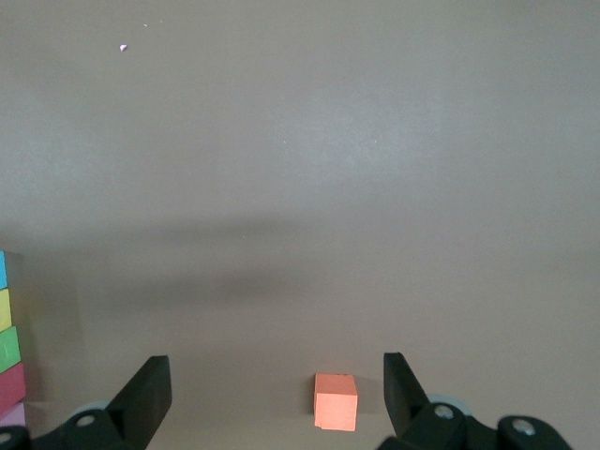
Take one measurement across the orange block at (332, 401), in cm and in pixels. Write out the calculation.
Real size ≈ 6.5 cm
Opposite edges: (314, 401), (357, 403)
Apparent size = √((357 - 314)² + (403 - 401)²) = 43 px
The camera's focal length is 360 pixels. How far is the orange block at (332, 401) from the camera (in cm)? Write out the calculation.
Distance = focal length × real size / apparent size = 360 × 6.5 / 43 = 54.4 cm
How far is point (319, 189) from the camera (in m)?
0.553
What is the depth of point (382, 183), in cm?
55.2
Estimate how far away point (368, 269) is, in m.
0.571
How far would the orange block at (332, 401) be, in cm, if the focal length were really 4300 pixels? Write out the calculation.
Distance = focal length × real size / apparent size = 4300 × 6.5 / 43 = 650.0 cm
